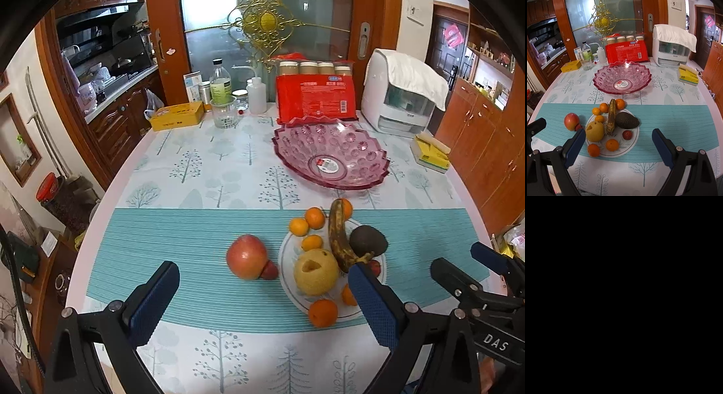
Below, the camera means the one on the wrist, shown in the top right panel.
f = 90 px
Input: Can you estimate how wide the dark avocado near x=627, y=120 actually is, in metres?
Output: 0.055m
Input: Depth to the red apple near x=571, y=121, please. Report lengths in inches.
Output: 11.8in
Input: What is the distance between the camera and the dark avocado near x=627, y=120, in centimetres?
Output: 29.2cm
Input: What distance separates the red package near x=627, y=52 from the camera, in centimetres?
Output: 53.6cm
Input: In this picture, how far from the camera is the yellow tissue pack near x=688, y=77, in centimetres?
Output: 39.9cm
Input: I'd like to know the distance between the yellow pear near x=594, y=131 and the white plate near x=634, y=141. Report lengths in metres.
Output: 0.134m
